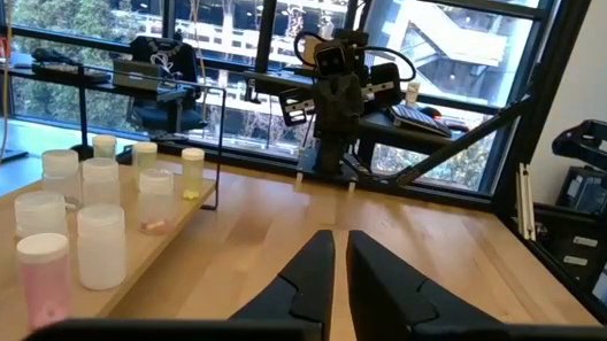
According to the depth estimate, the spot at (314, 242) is 9 cm from the camera.
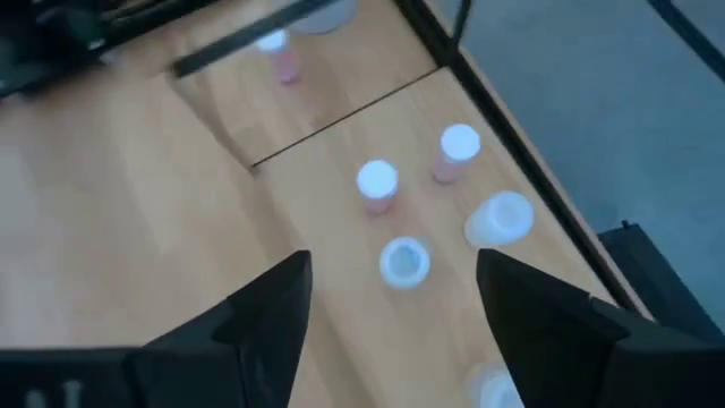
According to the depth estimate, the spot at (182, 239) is 36 cm from the camera.
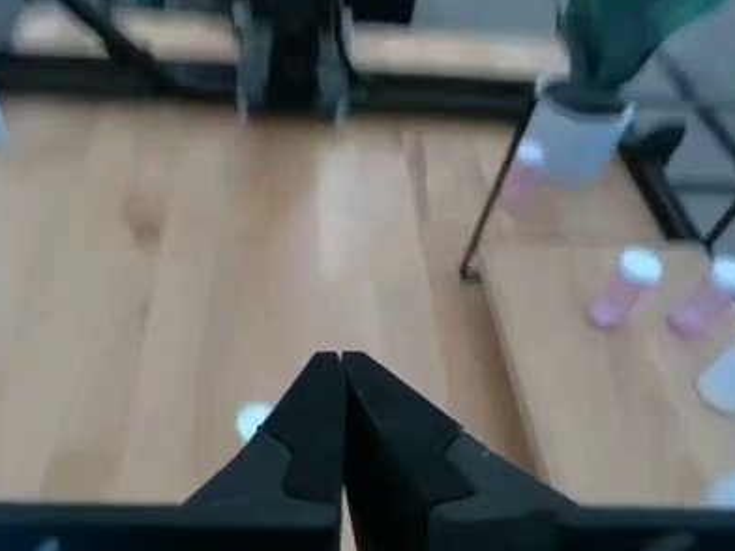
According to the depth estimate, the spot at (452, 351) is 50 cm from the camera.
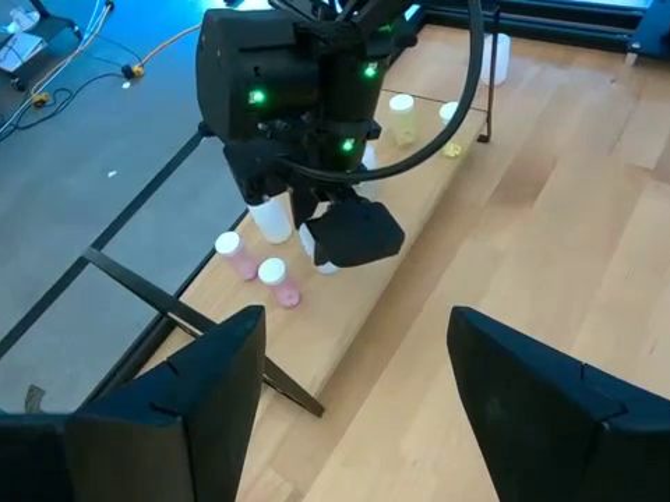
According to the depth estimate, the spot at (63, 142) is 241 cm from the camera.
